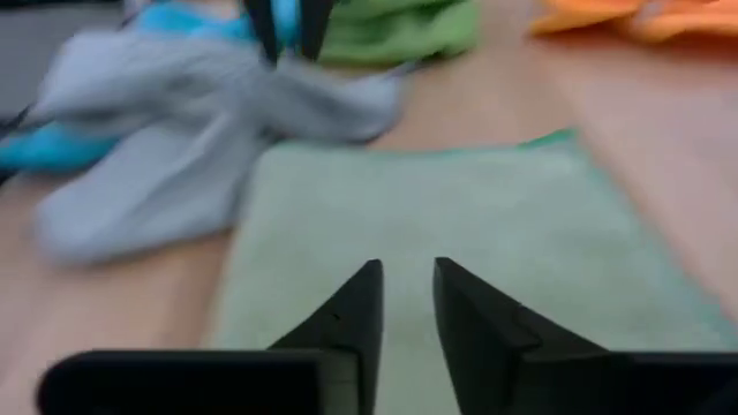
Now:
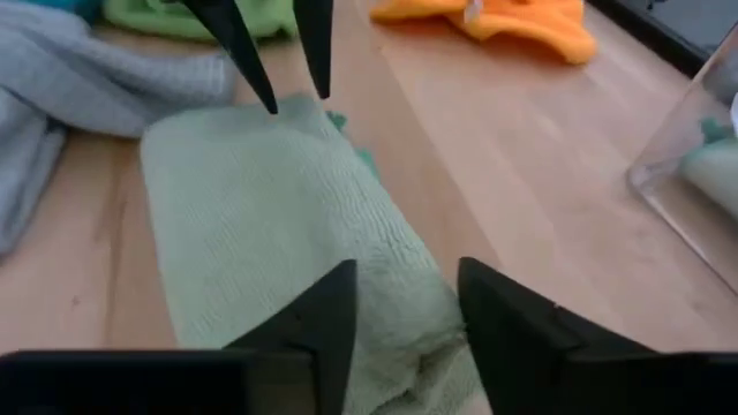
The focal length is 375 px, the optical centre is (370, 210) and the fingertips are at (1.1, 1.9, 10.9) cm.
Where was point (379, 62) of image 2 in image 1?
[541, 76]
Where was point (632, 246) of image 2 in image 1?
out of view
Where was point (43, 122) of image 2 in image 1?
[252, 133]
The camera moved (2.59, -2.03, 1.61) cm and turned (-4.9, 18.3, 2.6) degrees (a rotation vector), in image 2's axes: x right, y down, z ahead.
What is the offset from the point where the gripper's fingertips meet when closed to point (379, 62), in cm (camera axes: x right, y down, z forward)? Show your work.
Same point in image 1: (541, 76)
Lens distortion: small
With the camera's turn undone = (541, 76) rotated by (4.9, -18.3, -2.6) degrees = (408, 47)
Disparity in x = 408 − 379 = 29 px
Pixels from centre = 408 − 370 = 38 px
Depth = (focal length × move right − pixels from centre × move ahead) ÷ disparity = (375 × 2.59 − 38 × 1.61) ÷ 29 = (971.25 − 61.18) ÷ 29 = 910.07 ÷ 29 = 31.4 cm
Right of the camera = (x − centre x) × depth ÷ focal length = (379 − 370) × 31.4 ÷ 375 = 0.8 cm
Down from the camera = (y − centre y) × depth ÷ focal length = (62 − 210) × 31.4 ÷ 375 = -12.4 cm
Offset = (right, down, depth) − fingertips = (0.8, -12.4, 31.4) − (1.1, 1.9, 10.9) = (-0.3, -14.3, 20.5) cm
Between the fingers? no
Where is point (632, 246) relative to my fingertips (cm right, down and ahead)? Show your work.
Same point in image 1: out of view, so can't triangulate
Depth by eye ≈ 22.2 cm
Right of the camera ≈ 15.7 cm
Down from the camera ≈ 2.2 cm
Offset = (right, down, depth) − fingertips = (15.7, 2.2, 22.2) − (1.1, 1.9, 10.9) = (14.6, 0.3, 11.3) cm
Between the fingers? no
